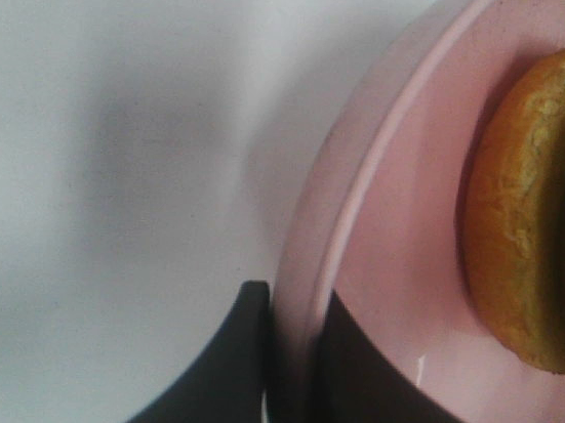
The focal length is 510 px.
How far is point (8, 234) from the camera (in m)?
0.14
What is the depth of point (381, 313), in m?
0.13
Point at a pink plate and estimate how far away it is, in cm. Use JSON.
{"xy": [384, 224], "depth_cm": 13.2}
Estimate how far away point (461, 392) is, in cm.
15.4
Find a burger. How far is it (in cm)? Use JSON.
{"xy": [536, 214], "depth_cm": 13.7}
